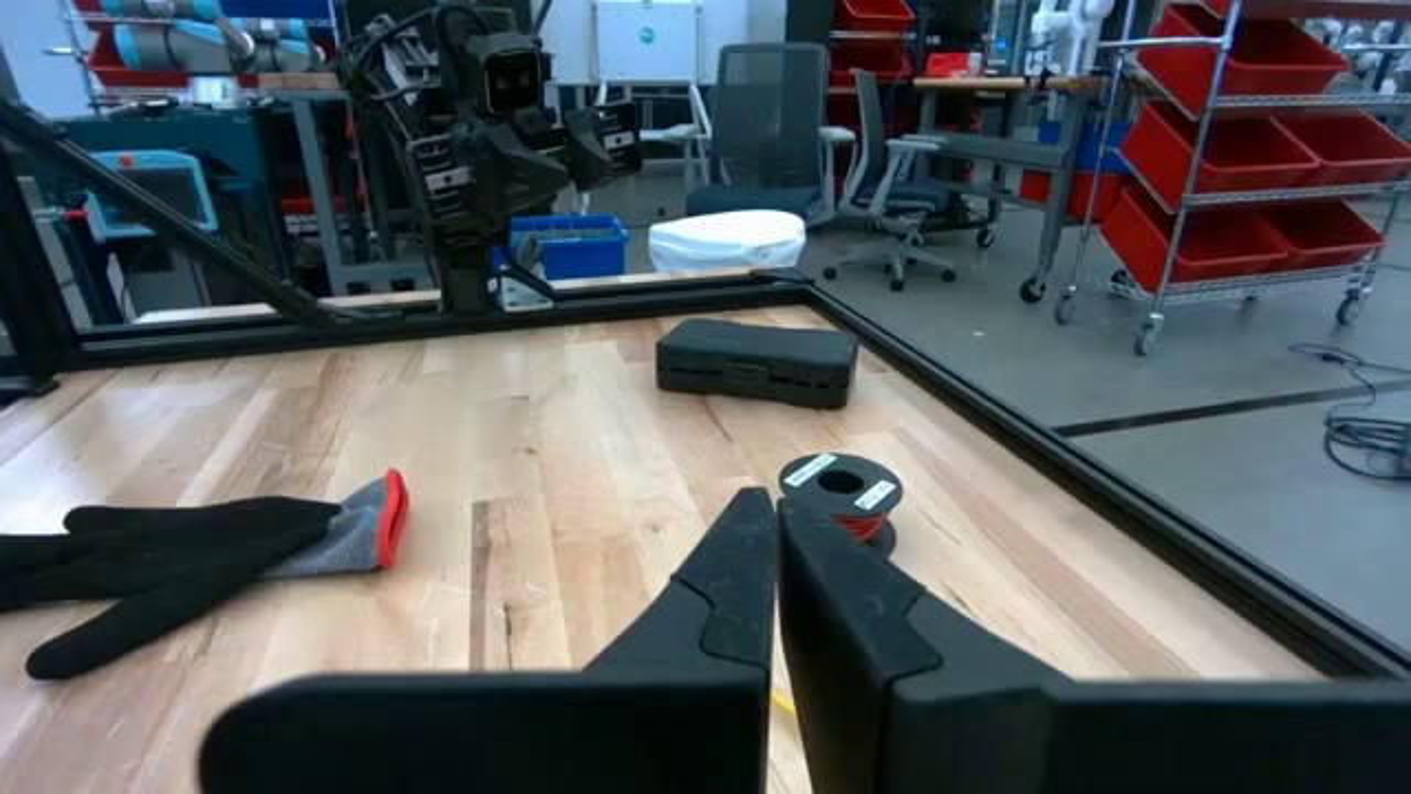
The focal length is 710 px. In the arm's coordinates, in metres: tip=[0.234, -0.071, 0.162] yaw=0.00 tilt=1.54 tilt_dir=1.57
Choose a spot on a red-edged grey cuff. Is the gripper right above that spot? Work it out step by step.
Red-edged grey cuff: pixel (345, 541)
Spot straight below the gripper: below the image
Gap right in the image ≈ -0.207 m
Gap up in the image ≈ 0.225 m
Image right, in the arm's axes = (cos(yaw), sin(yaw)) = (cos(0.00), sin(0.00)) = (1.000, 0.000)
Image up, in the arm's axes = (-sin(yaw), cos(yaw)) = (0.000, 1.000)
Move = gap right * image right + gap up * image up = -0.207 * (1.000, 0.000) + 0.225 * (0.000, 1.000) = (-0.207, 0.225) m
Goal = tip + move = (0.234, -0.071) + (-0.207, 0.225) = (0.027, 0.154) m
Length of the move = sqrt((-0.207)^2 + 0.225^2) = 0.306 m
Lined up (within 0.02 m)? 0.306 >= 0.02, so no
